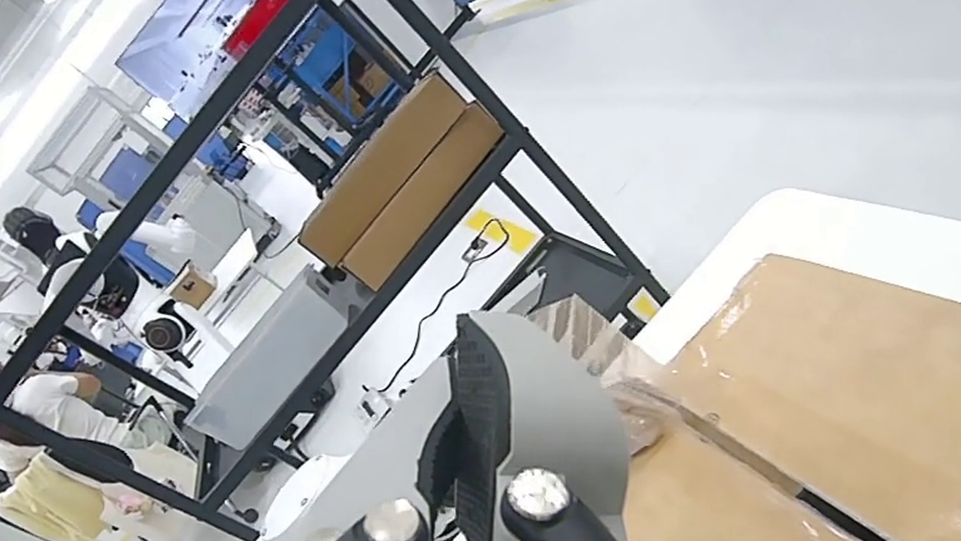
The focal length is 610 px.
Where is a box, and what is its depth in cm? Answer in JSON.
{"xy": [425, 193], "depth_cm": 83.4}
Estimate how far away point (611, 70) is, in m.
2.058
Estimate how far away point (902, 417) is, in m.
0.270
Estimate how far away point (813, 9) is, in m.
1.541
